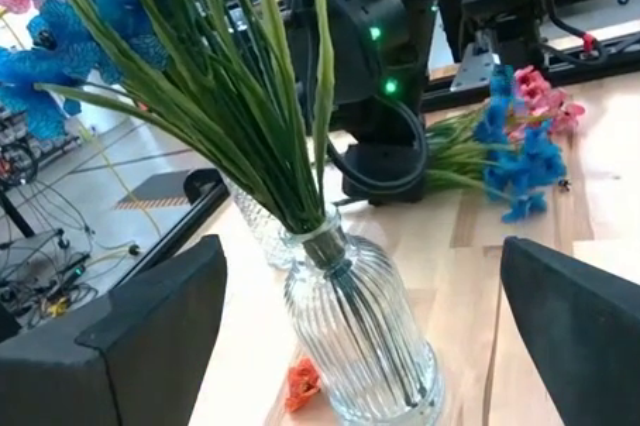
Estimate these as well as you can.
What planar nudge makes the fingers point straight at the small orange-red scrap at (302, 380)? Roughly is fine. 3 centimetres to the left, 16 centimetres down
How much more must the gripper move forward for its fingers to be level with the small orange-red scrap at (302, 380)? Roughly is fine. 13 centimetres
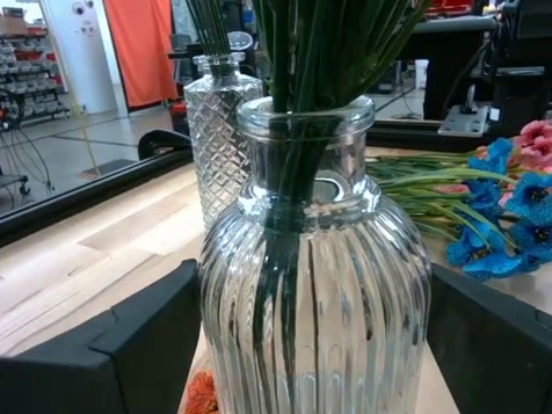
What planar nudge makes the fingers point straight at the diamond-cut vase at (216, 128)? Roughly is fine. 5 centimetres to the left, 2 centimetres up
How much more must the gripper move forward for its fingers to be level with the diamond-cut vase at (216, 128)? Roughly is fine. 15 centimetres
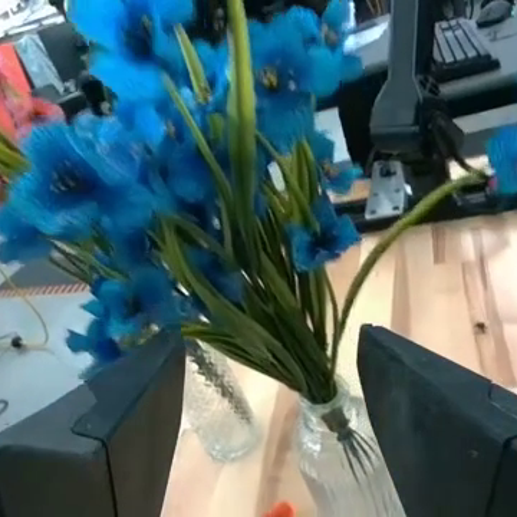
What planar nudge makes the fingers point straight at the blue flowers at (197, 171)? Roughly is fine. 2 centimetres to the left, 3 centimetres up
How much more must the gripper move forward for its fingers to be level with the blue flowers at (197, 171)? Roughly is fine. 5 centimetres
